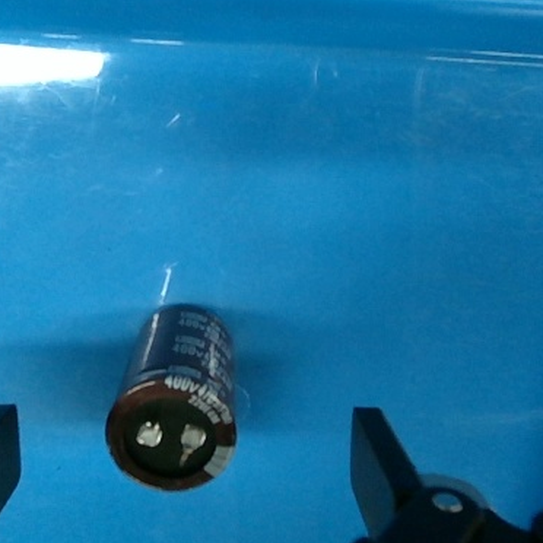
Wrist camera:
is the capacitor over 10 millimetres wide
yes
Not the pixel distance, the real one: how far is the capacitor at (x=175, y=399) from the blue tray at (x=450, y=162)?
about 101 millimetres
Hey, which is nearer the camera, the blue tray or the capacitor?
the capacitor
